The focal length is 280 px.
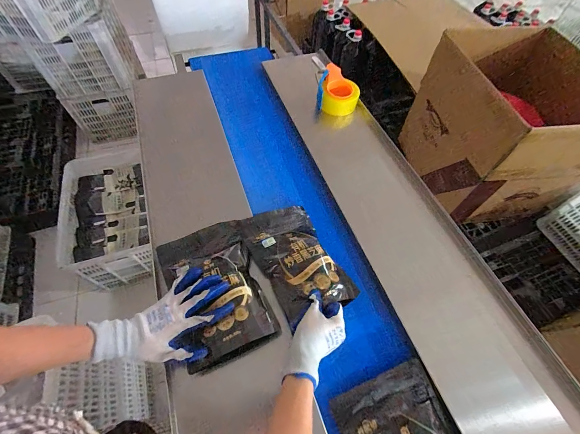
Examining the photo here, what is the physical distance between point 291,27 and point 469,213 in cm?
196.9

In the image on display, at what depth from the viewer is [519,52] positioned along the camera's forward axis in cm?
124.5

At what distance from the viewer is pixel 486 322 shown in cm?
56.4

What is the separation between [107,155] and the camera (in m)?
1.38

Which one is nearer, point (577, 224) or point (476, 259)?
point (476, 259)

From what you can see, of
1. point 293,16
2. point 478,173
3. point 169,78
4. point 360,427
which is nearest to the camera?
point 360,427

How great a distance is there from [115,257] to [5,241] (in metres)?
0.55

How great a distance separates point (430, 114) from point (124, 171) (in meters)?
1.57

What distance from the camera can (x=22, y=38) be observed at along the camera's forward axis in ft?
3.76

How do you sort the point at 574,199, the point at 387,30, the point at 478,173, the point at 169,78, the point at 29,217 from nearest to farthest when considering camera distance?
the point at 169,78
the point at 478,173
the point at 574,199
the point at 29,217
the point at 387,30

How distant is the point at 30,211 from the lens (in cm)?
141.5

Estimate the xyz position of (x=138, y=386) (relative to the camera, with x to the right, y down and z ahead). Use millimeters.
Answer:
(-541, 605, 1001)

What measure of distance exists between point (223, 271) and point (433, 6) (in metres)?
1.94

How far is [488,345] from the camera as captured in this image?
1.842 feet

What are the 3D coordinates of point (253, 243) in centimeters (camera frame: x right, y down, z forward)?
(-7.5, 5.4, 58.4)

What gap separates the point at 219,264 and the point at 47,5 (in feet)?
4.53

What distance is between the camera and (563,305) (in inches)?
46.72

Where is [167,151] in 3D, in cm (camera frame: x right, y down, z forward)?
(-51.3, -27.3, 117.5)

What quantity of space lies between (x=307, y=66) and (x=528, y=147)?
801 mm

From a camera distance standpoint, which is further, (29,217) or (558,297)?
(29,217)

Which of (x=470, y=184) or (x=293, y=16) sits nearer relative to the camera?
(x=470, y=184)

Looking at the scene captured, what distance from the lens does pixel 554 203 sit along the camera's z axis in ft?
4.21

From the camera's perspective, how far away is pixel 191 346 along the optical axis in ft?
1.47
